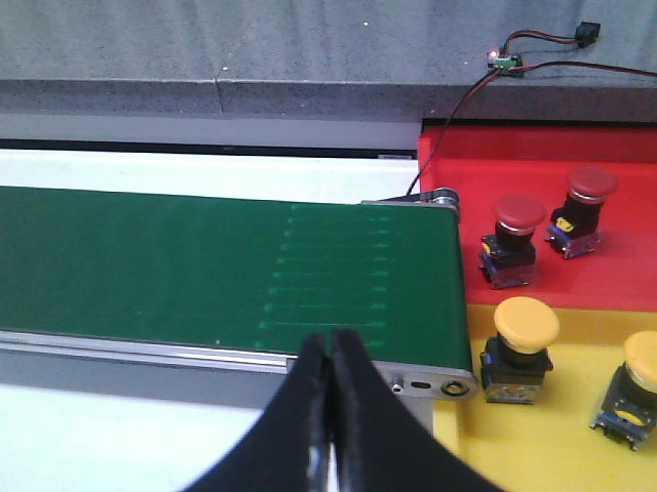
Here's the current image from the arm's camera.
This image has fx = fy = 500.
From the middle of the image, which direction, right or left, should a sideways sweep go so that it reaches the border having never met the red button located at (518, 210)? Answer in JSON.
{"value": "left"}
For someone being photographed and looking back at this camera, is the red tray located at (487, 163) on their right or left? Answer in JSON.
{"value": "left"}
